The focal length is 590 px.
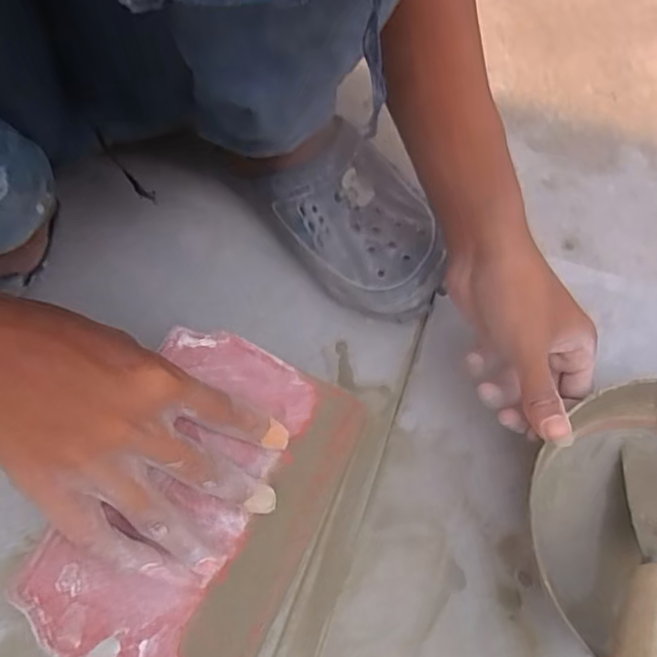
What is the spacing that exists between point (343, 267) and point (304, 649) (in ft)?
0.848

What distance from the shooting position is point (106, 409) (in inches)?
10.63

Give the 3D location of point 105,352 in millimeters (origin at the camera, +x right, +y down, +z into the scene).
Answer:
(-99, 13, 277)

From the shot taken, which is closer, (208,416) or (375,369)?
(208,416)

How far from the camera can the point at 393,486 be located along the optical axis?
1.285ft

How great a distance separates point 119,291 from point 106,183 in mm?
93

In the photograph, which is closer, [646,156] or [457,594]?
[457,594]

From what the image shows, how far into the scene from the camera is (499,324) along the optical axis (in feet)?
1.145

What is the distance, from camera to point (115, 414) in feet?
0.887

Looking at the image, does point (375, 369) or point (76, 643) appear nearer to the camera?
point (76, 643)

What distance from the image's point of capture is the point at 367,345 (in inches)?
17.58

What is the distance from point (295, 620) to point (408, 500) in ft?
0.345

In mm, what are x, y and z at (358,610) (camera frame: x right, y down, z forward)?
(19, 177, 352)

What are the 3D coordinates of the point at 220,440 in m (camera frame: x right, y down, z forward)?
(-0.059, 0.064, 0.332)

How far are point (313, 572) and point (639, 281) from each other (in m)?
0.343

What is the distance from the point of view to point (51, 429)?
26.5cm

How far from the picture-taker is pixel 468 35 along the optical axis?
380mm

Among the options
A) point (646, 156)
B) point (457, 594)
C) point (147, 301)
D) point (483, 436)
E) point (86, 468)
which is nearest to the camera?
point (86, 468)

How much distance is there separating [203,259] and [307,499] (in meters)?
0.210

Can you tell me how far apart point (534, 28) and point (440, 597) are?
580 mm

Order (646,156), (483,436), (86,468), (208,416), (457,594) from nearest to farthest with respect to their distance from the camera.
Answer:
(86,468), (208,416), (457,594), (483,436), (646,156)

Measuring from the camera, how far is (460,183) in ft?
1.189

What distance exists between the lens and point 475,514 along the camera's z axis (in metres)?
0.381
